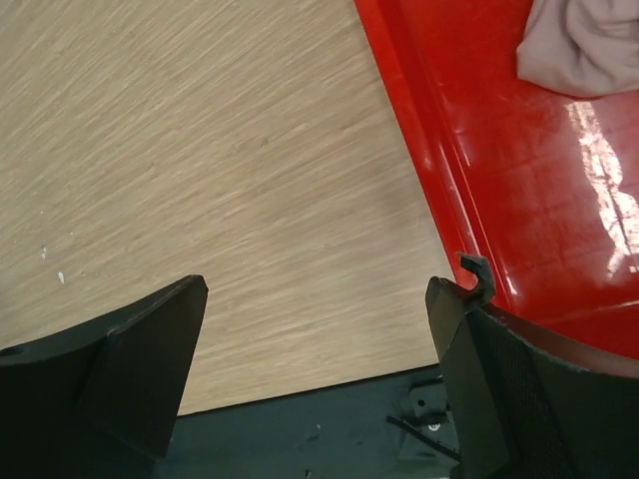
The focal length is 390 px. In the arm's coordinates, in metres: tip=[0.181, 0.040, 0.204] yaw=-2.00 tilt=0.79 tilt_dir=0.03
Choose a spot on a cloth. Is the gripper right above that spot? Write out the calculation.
Cloth: pixel (577, 50)
Going straight down, the gripper lands at: (414, 221)
Error right in the picture ≈ 0.103 m
Error up in the picture ≈ 0.120 m
Picture right, in the arm's axes = (cos(yaw), sin(yaw)) = (cos(-2.00), sin(-2.00)) = (-0.416, -0.909)
Picture up, in the arm's axes = (-sin(yaw), cos(yaw)) = (0.909, -0.416)
Move = error right * picture right + error up * picture up = 0.103 * (-0.416, -0.909) + 0.120 * (0.909, -0.416) = (0.066, -0.144) m
Goal = tip + move = (0.181, 0.040) + (0.066, -0.144) = (0.247, -0.104) m
Length of the move = sqrt(0.066^2 + (-0.144)^2) = 0.158 m
Lined up (within 0.02 m)? 0.158 >= 0.02, so no
